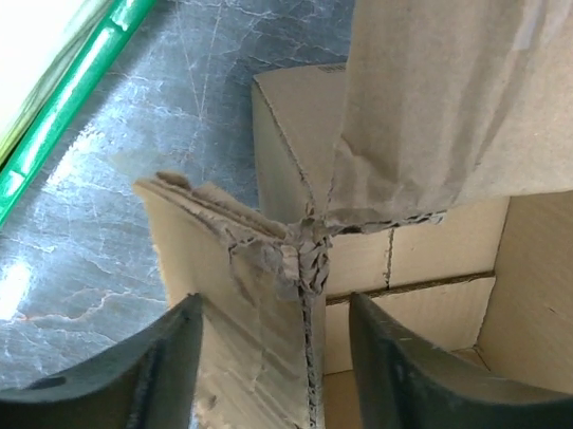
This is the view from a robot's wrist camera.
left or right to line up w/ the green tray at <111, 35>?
left
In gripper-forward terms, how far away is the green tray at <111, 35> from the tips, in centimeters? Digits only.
9
